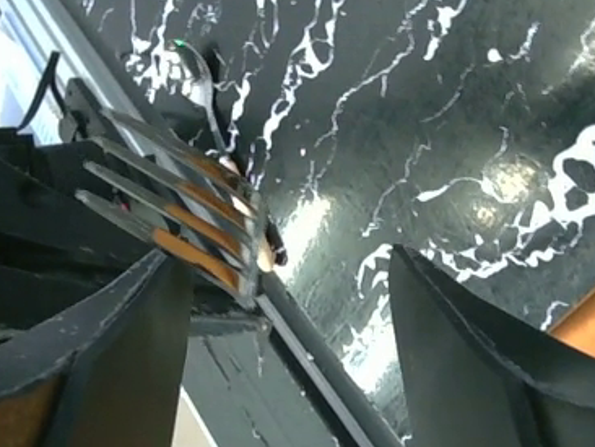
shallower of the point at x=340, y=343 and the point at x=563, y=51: The point at x=563, y=51
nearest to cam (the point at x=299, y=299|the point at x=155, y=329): The point at x=155, y=329
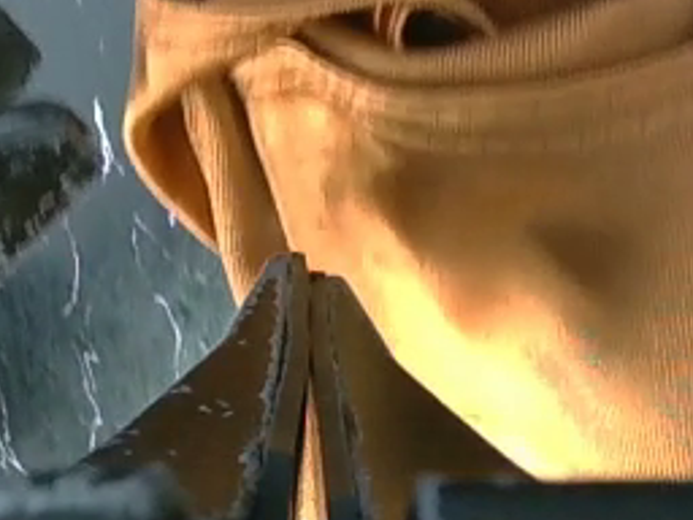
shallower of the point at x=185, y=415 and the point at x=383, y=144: The point at x=185, y=415
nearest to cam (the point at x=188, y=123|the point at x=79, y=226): The point at x=188, y=123
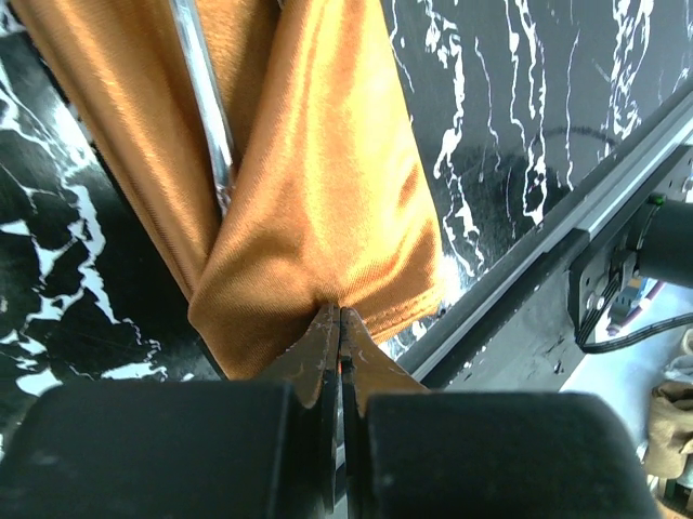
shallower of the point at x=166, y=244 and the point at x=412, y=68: The point at x=166, y=244
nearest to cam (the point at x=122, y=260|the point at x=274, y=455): The point at x=274, y=455
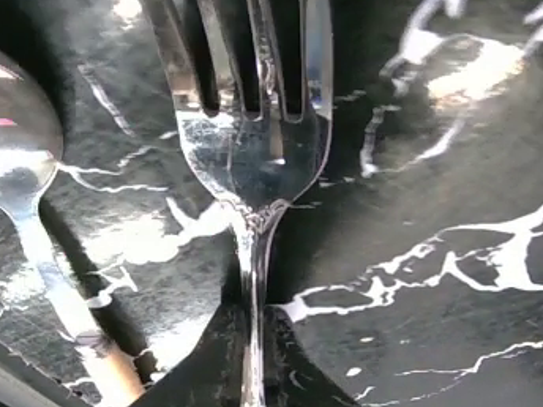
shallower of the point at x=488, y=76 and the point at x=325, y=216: The point at x=488, y=76
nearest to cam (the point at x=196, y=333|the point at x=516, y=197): The point at x=516, y=197
